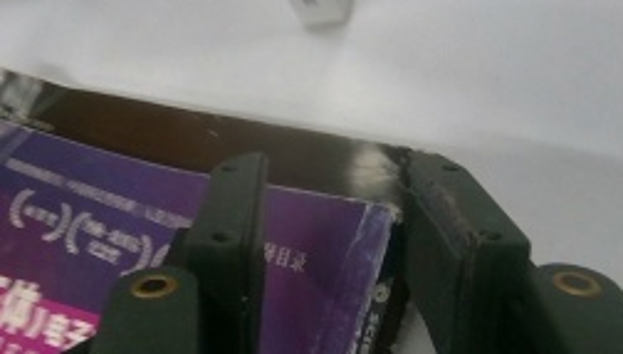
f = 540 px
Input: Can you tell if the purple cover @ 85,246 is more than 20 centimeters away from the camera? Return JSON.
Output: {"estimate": false}
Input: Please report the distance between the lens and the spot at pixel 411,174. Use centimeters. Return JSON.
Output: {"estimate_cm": 10.0}
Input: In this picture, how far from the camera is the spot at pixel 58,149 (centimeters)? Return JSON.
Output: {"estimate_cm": 19.2}
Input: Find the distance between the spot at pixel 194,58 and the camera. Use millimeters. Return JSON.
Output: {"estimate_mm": 199}
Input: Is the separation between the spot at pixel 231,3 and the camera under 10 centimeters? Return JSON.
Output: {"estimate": false}
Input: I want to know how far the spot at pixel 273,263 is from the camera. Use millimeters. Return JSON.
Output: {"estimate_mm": 137}
